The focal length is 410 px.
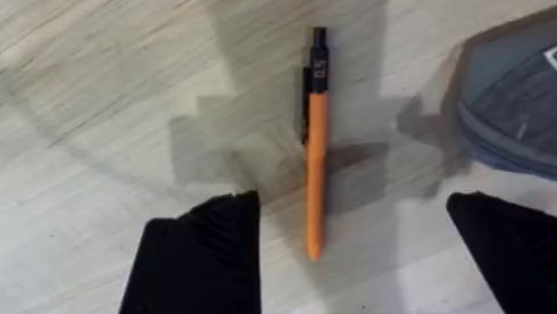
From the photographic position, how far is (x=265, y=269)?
28.0cm

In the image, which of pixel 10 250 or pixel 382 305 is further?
pixel 382 305

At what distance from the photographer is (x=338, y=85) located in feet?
0.761

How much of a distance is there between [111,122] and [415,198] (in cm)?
19.0

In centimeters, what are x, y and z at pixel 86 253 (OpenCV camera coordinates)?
(-12.4, 6.2, 26.2)

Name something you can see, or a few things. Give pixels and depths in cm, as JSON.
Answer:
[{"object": "orange pen", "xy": [316, 146], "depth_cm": 23.4}, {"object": "bag", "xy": [549, 99], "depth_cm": 18.9}]

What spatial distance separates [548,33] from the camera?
0.208 meters

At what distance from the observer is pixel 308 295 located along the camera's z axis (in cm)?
29.4

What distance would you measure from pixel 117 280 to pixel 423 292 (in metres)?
0.217

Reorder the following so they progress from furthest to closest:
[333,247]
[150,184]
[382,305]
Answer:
[382,305] > [333,247] > [150,184]

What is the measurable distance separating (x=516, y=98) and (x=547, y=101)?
0.040 ft

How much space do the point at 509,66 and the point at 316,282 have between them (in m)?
0.178

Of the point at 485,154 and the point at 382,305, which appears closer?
the point at 485,154

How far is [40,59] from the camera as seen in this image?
0.211m

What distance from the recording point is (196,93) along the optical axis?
0.226 metres

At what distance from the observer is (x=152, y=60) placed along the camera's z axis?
0.217m

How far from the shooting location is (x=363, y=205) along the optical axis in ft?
0.872

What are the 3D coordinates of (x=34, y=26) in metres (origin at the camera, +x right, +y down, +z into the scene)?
(-0.122, -0.065, 0.205)
